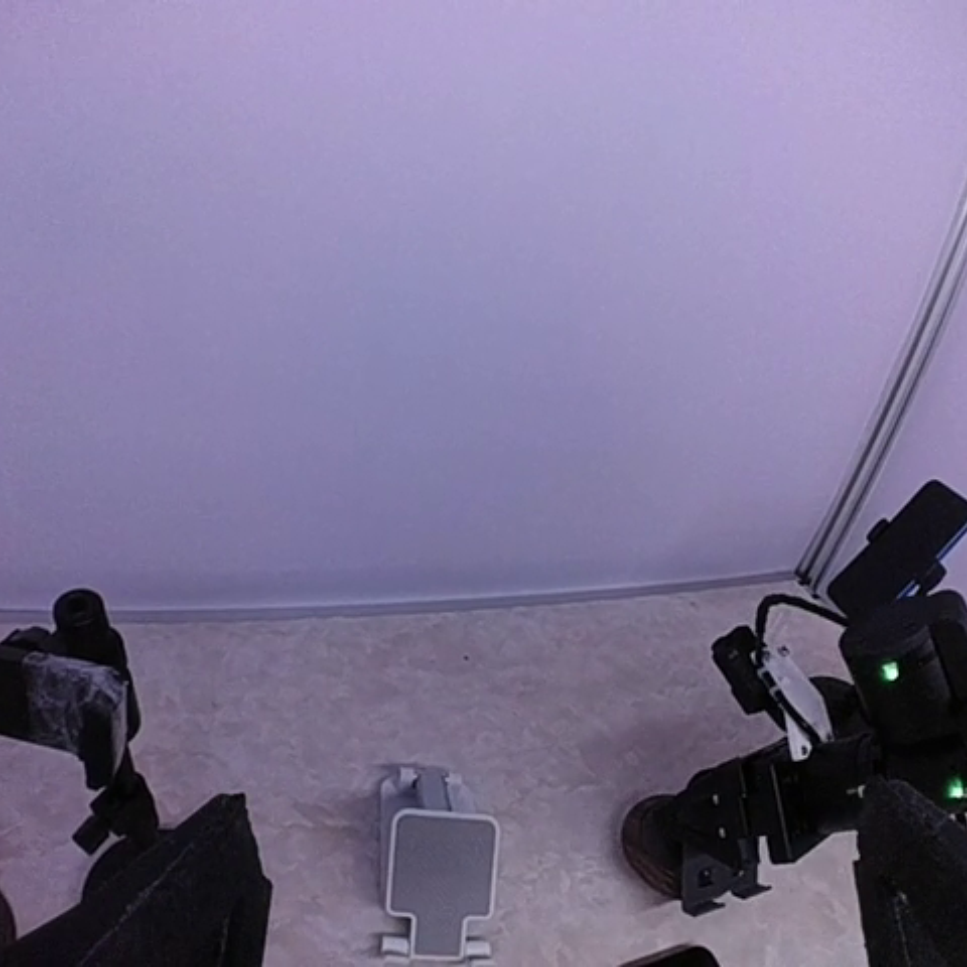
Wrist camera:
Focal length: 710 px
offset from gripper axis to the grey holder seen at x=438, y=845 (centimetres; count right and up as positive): (-6.6, -27.0)
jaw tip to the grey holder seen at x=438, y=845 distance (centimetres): 33.4
